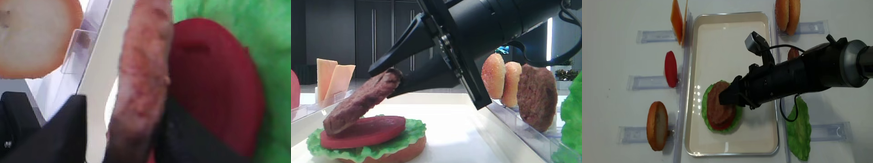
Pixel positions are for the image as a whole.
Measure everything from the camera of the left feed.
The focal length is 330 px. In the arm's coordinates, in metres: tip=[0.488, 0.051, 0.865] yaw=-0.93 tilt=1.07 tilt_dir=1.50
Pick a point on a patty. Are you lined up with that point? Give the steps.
Patty: pixel (139, 100)
Spot straight below the gripper: (199, 118)
Offset right in the picture ≈ 0.025 m (as if seen from straight overhead; perspective puts the point's pixel left of the landing spot)
Offset up in the picture ≈ 0.004 m
Picture right, in the arm's axes = (cos(yaw), sin(yaw)) = (cos(-0.93), sin(-0.93)) = (0.598, -0.802)
Picture up, in the arm's axes = (-sin(yaw), cos(yaw)) = (0.802, 0.598)
Move = offset right * picture right + offset up * picture up = 0.025 * (0.598, -0.802) + 0.004 * (0.802, 0.598) = (0.018, -0.018) m
Goal = tip + move = (0.488, 0.051) + (0.018, -0.018) = (0.506, 0.033) m
Length of the move = sqrt(0.018^2 + (-0.018)^2) = 0.025 m
Lined up (within 0.02 m)? 0.025 >= 0.02, so no
